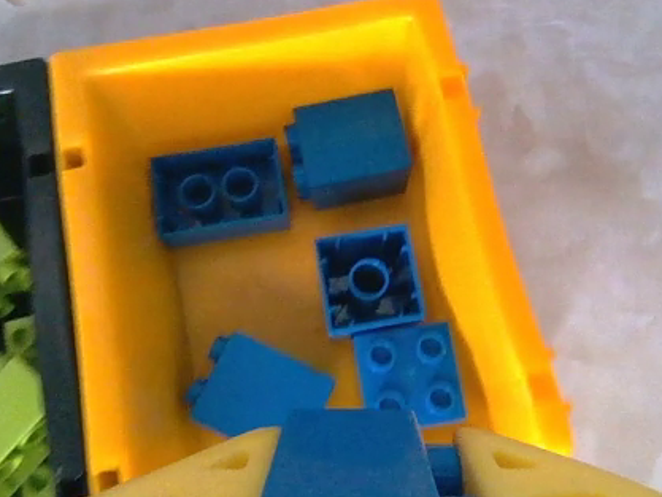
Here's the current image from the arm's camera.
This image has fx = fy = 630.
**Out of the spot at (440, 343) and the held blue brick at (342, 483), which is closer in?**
The closer one is the held blue brick at (342, 483).

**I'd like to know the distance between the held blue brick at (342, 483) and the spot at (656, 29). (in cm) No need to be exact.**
Around 28 centimeters.

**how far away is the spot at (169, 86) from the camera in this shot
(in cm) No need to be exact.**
The camera is 20 centimeters from the spot at (169, 86).

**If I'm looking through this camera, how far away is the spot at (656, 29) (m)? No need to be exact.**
About 0.27 meters from the camera.

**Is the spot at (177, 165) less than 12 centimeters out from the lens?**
No

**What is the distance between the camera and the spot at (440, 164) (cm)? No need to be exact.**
Looks like 19 centimeters.

